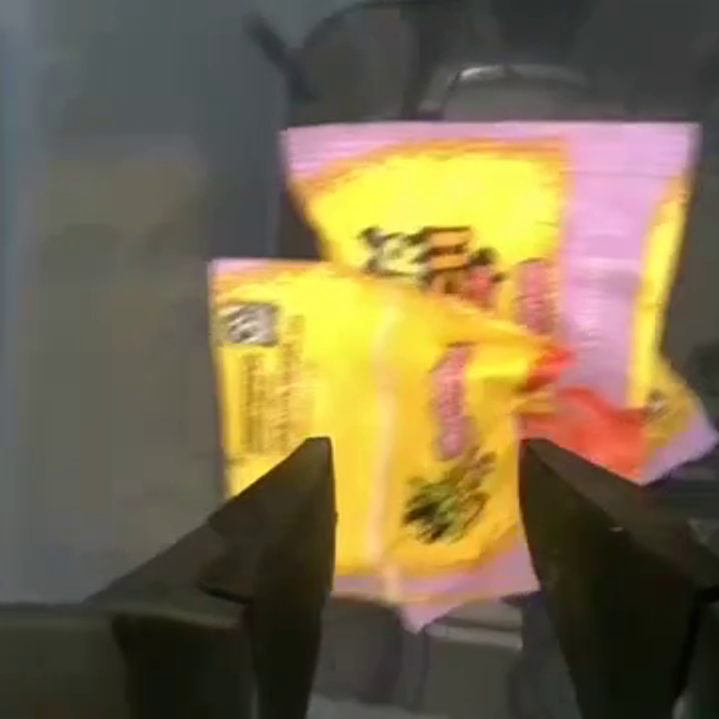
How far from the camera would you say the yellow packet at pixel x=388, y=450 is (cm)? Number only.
13.0
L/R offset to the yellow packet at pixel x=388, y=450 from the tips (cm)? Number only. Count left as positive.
0.7
